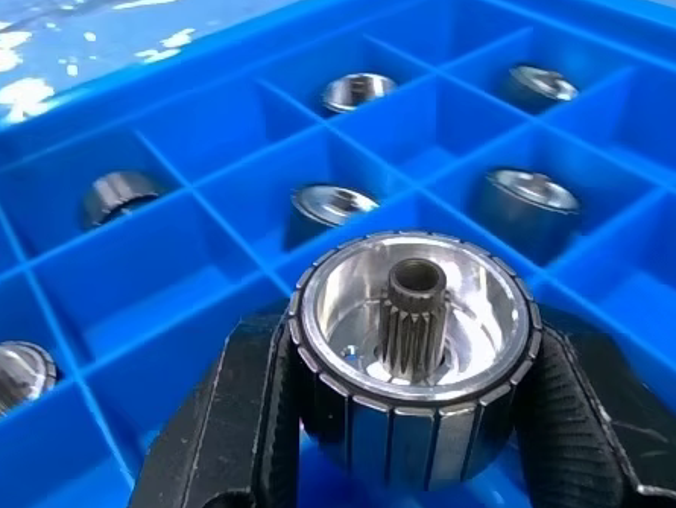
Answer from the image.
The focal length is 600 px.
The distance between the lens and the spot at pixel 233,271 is 19 centimeters.
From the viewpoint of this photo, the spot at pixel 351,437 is 8 centimeters away.
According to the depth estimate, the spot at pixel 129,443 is 15 centimeters from the camera.
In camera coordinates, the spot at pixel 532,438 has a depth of 8 centimeters.
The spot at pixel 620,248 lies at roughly 18 centimeters from the camera.
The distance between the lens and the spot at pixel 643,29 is 22 centimeters.
